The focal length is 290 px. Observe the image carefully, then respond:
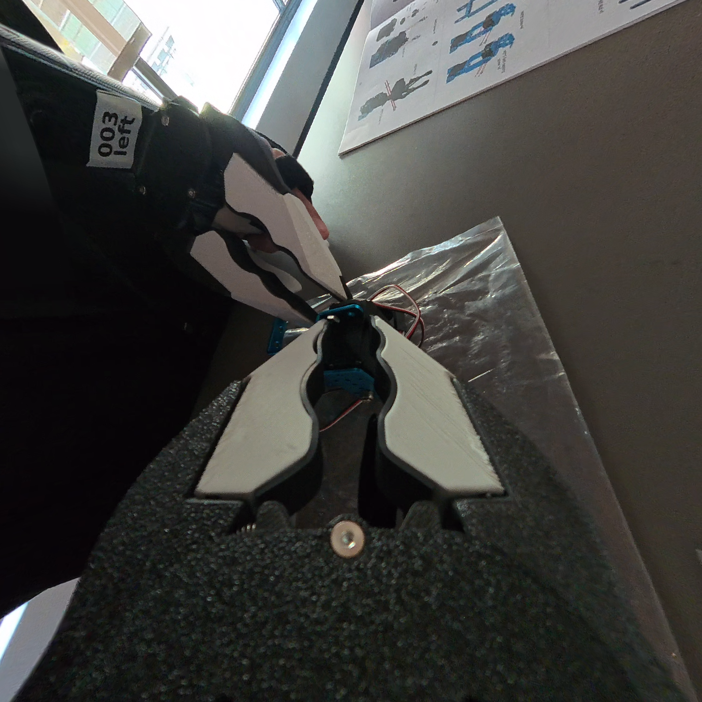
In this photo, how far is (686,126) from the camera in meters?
0.15

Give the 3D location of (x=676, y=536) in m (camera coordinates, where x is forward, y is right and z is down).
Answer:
(0.105, 0.116, 0.066)

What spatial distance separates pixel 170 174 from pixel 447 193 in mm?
185

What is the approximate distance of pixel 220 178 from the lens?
17.4 cm

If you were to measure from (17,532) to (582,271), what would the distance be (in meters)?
0.38

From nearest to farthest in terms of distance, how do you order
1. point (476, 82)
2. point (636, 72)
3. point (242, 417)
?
point (242, 417) → point (636, 72) → point (476, 82)

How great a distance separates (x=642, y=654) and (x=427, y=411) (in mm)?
52

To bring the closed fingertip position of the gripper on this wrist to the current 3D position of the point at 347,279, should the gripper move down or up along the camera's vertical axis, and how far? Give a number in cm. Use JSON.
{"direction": "up", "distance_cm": 4.4}

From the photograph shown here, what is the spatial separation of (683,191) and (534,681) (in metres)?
0.21

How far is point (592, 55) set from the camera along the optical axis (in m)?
0.20

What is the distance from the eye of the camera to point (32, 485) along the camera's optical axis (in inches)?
7.61

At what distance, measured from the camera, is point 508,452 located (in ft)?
0.23

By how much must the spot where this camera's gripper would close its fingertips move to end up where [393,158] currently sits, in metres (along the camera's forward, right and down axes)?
(0.112, 0.039, -0.157)

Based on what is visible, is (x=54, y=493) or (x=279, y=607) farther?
(x=54, y=493)

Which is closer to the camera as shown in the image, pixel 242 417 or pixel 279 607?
pixel 279 607

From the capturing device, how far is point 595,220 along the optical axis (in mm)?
158

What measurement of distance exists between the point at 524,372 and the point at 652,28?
0.23 meters

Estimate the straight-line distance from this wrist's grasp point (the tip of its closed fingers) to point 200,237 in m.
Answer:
0.11

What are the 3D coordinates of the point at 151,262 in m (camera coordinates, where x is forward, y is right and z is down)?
(0.242, -0.164, -0.073)

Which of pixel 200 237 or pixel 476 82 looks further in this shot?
pixel 476 82

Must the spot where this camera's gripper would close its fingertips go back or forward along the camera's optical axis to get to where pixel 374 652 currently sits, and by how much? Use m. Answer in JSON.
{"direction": "back", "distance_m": 0.112}

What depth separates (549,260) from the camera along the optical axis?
162 mm

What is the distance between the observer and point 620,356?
0.13m

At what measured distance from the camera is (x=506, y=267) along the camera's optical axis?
0.569 ft

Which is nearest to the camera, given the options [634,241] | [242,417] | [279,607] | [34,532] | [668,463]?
[279,607]

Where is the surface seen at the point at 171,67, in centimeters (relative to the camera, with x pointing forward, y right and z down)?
(172.1, -104.8, -165.9)

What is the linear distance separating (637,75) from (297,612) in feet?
0.98
